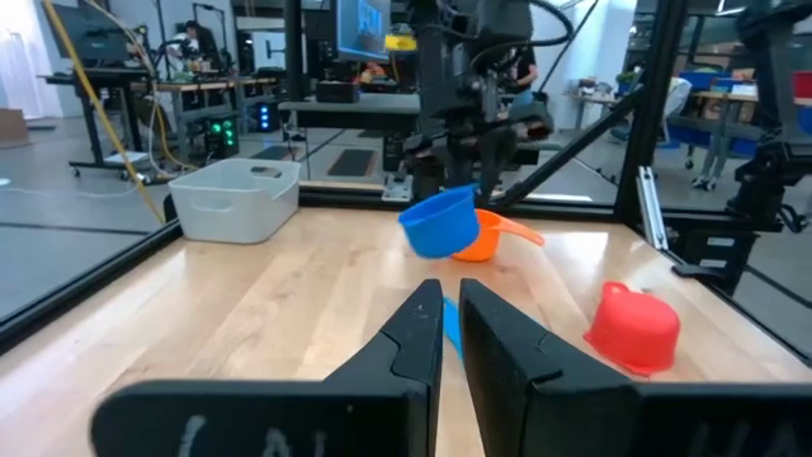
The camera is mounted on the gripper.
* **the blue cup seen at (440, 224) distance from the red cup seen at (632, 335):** 197 millimeters
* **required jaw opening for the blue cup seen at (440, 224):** 71 millimeters
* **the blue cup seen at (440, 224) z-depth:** 397 millimeters
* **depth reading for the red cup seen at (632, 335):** 361 millimeters
